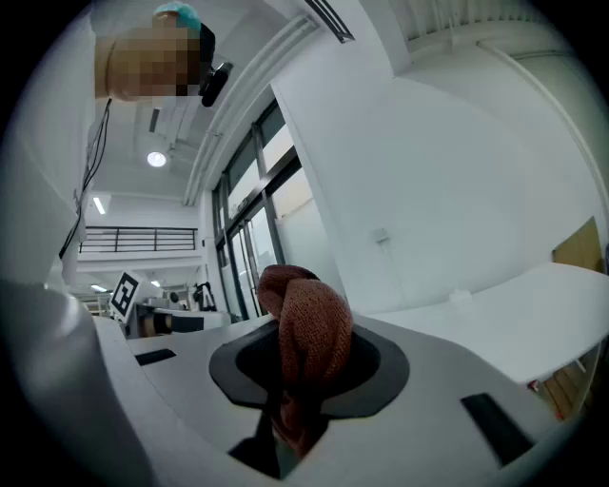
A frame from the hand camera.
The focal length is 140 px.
How far off is pixel (244,146) from whoever took this picture? No need to be exact. Write numbers in words.
Answer: ten feet
So how far away from us is pixel (223,163) in this picture? No need to be exact. Write numbers in words.
Answer: eleven feet
What depth would a depth sensor at the camera report for pixel (343,261)? No need to be exact. Write numbers in words.
Answer: three feet
depth from camera for pixel (325,119)
No need to be exact. Write numbers in words.
Answer: four feet
